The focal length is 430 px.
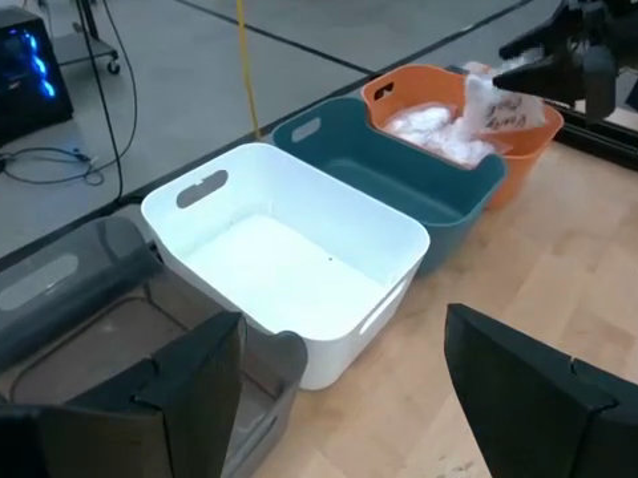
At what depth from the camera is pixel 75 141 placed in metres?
2.040

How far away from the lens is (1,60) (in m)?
1.897

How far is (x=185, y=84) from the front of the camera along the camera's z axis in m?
2.512

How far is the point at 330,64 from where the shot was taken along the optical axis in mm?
2814

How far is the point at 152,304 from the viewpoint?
359mm

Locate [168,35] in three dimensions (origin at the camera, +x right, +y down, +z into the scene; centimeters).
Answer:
(-108.0, -145.9, 303.9)

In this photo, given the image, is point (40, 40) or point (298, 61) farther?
point (298, 61)

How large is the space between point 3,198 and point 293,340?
1.963 metres

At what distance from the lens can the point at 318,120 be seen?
470mm

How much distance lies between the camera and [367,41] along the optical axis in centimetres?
312.9

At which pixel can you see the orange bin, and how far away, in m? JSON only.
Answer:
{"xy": [513, 146], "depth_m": 0.494}

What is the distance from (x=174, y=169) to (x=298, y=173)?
167.6 centimetres

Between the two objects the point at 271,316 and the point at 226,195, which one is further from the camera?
the point at 226,195

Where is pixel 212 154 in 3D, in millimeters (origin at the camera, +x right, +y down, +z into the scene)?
(-503, -396, 2008)

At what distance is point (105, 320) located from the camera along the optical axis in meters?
0.346

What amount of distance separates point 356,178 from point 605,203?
0.287 m

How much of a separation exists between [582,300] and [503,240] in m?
0.090

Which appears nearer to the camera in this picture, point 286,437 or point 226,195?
point 286,437
